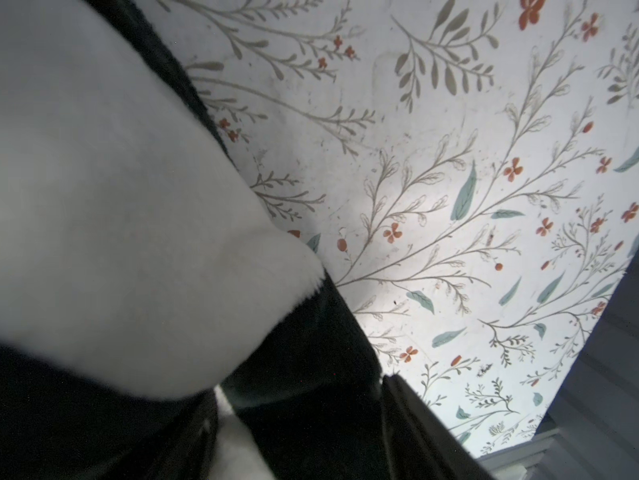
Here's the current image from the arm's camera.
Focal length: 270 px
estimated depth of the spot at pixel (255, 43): 10.8 centimeters
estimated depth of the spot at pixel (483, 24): 13.6 centimeters
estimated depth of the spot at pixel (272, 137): 12.3 centimeters
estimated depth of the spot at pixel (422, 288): 19.3 centimeters
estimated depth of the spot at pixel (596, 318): 29.1 centimeters
